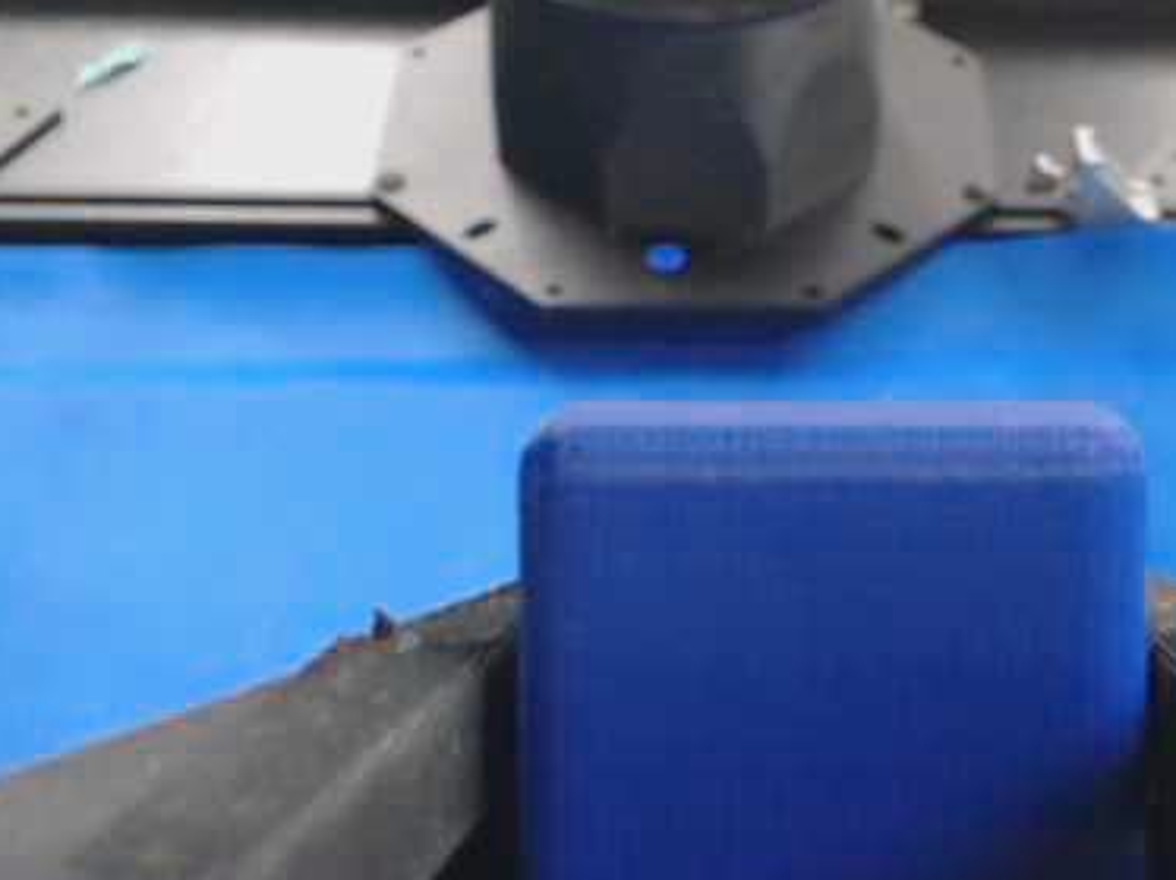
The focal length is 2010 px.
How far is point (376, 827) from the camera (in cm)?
11.7
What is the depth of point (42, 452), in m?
0.580
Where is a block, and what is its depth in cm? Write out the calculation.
Location: (833, 695)
Endpoints: (518, 700), (1146, 700)
Size in the image = 1146 - 518 = 628 px
Physical size ≈ 4.2 cm
Depth = focal length × physical size / size in the image = 2010 × 4.2 / 628 = 13.4 cm
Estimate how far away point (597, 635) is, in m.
0.130
